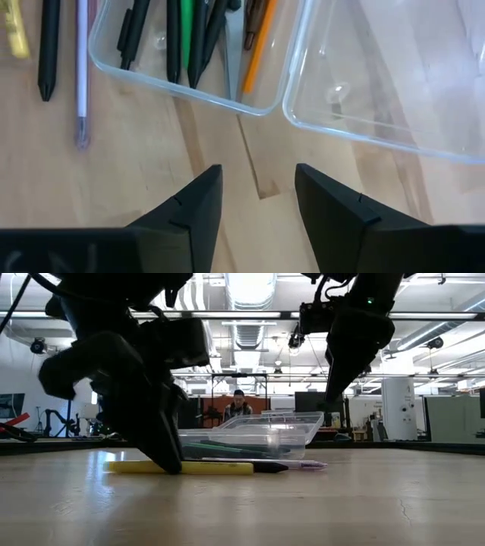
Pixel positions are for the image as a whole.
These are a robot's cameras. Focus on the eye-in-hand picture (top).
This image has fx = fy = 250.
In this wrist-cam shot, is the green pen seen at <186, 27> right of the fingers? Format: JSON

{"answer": false}

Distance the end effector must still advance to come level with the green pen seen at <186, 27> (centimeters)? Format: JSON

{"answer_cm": 10.1}

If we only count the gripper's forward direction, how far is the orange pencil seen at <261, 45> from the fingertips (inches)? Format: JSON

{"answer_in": 4.5}

